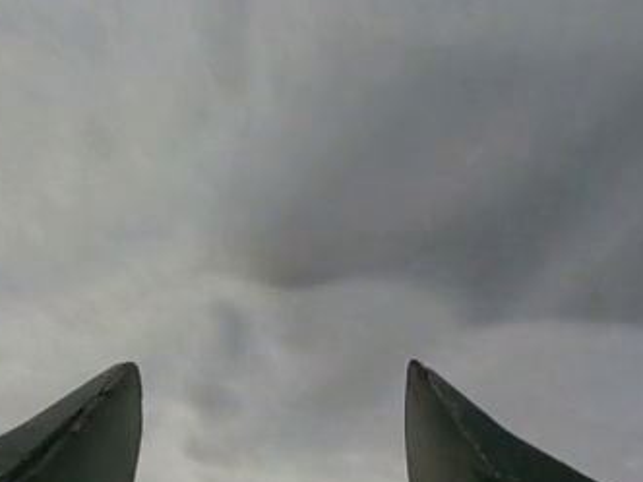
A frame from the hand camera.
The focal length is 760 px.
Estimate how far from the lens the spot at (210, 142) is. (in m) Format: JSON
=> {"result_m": 0.163}
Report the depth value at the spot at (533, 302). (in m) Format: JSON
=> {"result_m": 0.167}
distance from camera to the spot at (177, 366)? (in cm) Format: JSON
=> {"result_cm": 19.3}
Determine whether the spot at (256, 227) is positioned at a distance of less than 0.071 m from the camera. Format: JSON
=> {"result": false}
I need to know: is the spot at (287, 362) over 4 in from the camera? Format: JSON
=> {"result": true}
